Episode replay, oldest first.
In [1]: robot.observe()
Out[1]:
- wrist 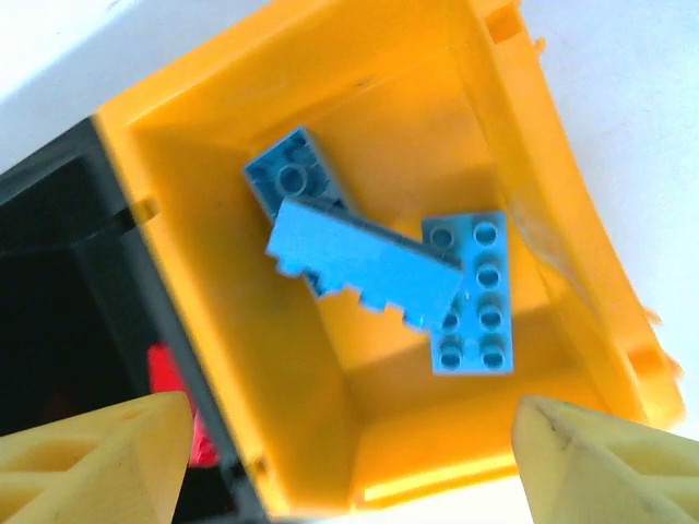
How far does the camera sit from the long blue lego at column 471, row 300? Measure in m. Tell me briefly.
Around 0.167 meters.

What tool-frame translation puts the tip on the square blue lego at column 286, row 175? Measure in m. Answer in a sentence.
Go 0.028 meters left, 0.024 meters up and 0.108 meters forward.

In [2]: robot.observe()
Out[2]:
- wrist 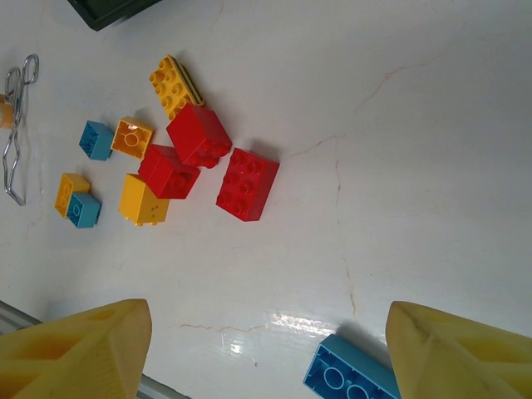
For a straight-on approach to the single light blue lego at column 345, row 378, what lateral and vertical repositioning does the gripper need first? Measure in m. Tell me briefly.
Approximately 0.046 meters right and 0.109 meters down.

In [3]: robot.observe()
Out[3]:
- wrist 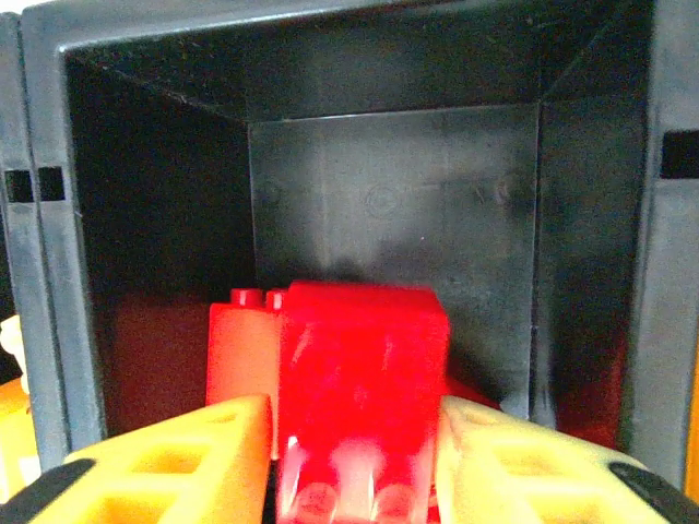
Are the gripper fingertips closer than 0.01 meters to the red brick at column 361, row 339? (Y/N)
N

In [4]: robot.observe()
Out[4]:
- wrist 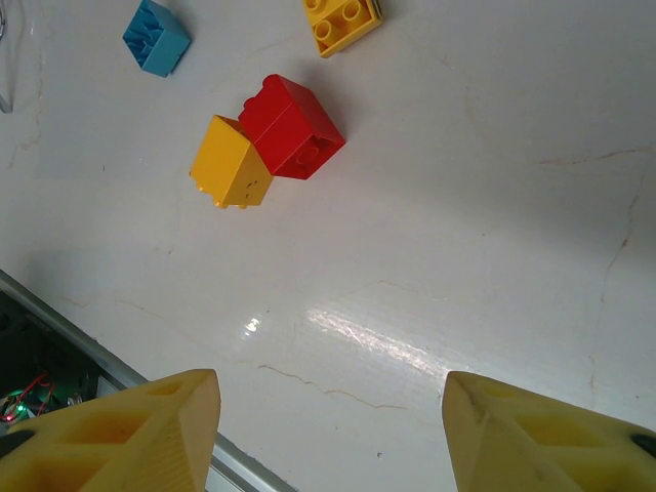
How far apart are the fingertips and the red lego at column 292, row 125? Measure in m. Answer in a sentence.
I estimate 0.133 meters.

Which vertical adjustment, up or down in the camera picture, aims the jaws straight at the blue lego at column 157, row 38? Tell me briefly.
Direction: up.

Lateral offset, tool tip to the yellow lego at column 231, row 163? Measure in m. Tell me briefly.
0.053 meters left.

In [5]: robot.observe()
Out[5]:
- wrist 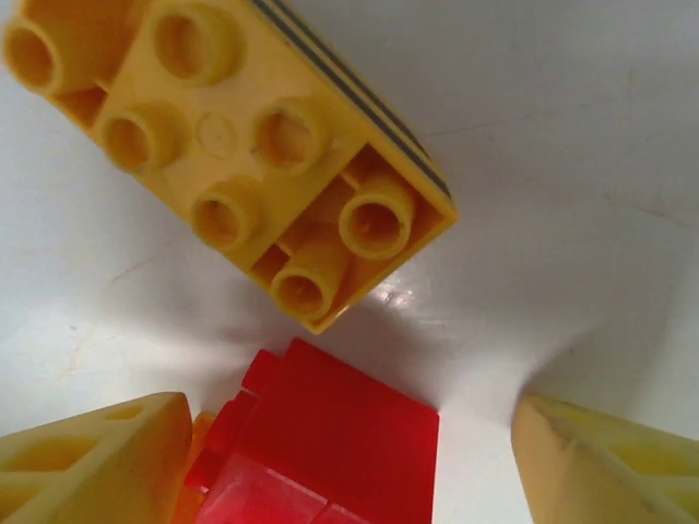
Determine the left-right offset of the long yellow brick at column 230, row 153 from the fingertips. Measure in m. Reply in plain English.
Roughly 0.017 meters left for the long yellow brick at column 230, row 153.

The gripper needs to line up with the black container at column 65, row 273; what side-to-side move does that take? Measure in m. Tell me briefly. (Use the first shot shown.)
Around 0.153 meters left.

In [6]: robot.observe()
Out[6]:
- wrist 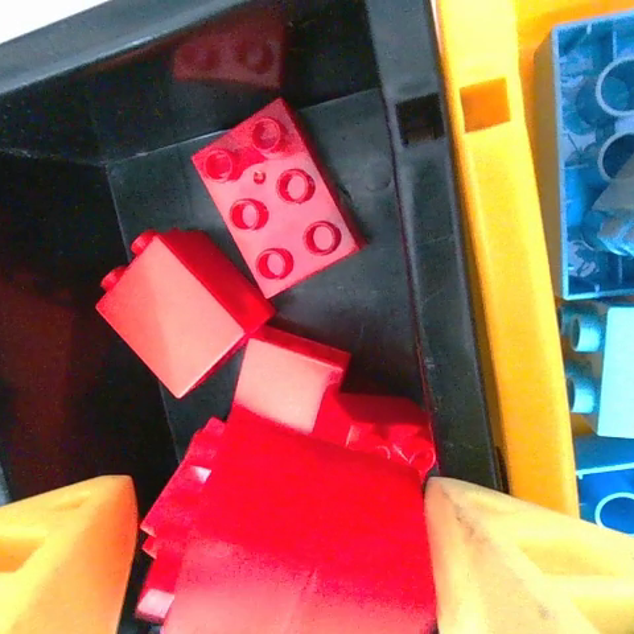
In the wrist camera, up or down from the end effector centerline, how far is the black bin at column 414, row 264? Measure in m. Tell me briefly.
Just 0.041 meters up.

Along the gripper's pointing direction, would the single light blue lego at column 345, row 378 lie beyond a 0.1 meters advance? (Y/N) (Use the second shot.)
N

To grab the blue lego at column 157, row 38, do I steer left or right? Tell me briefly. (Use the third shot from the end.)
The blue lego at column 157, row 38? left.

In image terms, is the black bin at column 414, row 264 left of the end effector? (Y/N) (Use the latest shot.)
N

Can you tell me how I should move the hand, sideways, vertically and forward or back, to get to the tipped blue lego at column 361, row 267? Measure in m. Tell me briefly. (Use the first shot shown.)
Approximately 0.002 meters right, 0.009 meters up and 0.054 meters forward.

